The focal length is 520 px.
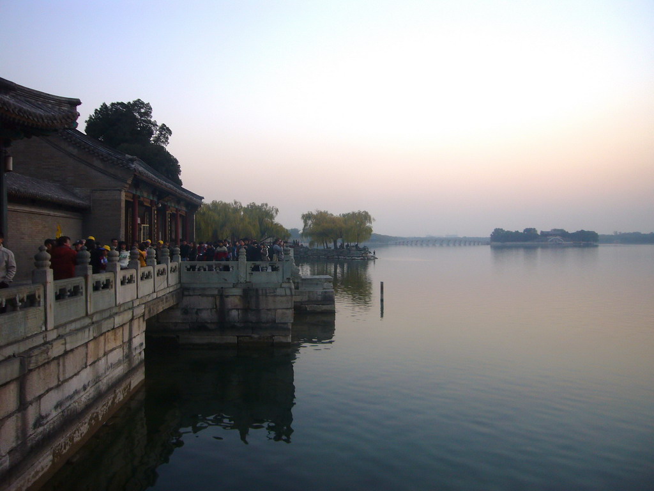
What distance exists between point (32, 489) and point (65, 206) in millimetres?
10707

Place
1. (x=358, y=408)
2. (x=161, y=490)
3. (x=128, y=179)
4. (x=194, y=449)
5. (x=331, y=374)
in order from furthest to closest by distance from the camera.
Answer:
(x=128, y=179) > (x=331, y=374) > (x=358, y=408) > (x=194, y=449) > (x=161, y=490)

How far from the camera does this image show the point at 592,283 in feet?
117

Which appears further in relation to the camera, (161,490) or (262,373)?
(262,373)

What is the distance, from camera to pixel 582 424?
920 centimetres

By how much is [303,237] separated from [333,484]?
6994cm

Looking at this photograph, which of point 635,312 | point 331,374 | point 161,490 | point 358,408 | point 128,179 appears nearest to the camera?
point 161,490

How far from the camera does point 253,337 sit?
13.7m

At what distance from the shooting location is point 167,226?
77.9 ft

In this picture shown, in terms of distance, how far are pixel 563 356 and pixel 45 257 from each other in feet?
42.5

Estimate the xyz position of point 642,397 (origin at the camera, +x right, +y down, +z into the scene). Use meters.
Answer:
(6.56, 3.17, 10.83)

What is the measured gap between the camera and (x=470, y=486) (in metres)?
7.01

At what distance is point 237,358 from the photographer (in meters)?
13.2

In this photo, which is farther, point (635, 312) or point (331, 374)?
point (635, 312)

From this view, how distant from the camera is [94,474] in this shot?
7109mm

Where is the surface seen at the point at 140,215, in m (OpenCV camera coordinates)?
(-7.06, -1.15, 19.77)

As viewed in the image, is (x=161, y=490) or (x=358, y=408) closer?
(x=161, y=490)

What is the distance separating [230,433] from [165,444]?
3.52 ft

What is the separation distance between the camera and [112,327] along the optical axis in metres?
8.38

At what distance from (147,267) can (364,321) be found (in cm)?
1078

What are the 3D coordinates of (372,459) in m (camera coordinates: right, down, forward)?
(0.68, 3.17, 7.74)

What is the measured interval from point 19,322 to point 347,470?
466 centimetres

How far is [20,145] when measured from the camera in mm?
16281
